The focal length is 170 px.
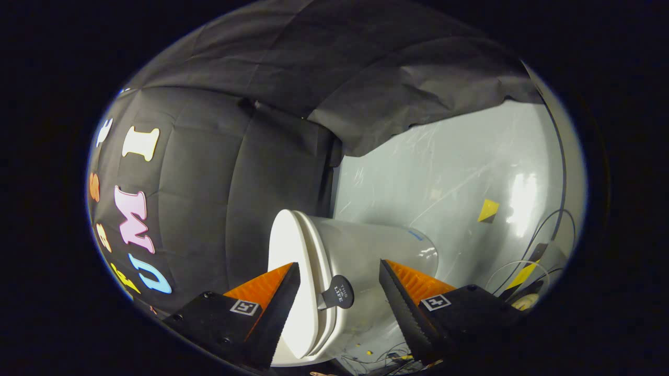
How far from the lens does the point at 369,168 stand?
703 mm

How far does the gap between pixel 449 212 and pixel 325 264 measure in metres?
0.369

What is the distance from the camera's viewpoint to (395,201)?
0.563 m

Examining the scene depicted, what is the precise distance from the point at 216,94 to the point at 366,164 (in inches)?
31.88

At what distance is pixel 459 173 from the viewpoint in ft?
1.231

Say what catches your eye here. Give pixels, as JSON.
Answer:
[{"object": "smooth white plastic toilet lid", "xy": [287, 240]}]

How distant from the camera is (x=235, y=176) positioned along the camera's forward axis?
61.3 centimetres

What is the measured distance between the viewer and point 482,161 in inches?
12.33

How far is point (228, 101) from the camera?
1.770ft

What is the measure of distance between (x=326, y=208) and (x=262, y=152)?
464mm

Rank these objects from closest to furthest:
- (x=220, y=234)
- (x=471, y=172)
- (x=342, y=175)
(x=471, y=172) < (x=220, y=234) < (x=342, y=175)

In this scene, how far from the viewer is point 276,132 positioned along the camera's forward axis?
71.0 centimetres

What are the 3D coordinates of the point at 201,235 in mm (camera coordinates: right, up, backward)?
(-606, -204, -557)

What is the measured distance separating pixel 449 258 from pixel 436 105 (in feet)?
1.724

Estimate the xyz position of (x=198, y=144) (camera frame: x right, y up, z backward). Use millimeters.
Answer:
(-577, 237, -501)

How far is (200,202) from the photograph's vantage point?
54.2 cm

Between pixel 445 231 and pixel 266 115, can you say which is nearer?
pixel 445 231

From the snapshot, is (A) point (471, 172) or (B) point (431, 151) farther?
(B) point (431, 151)
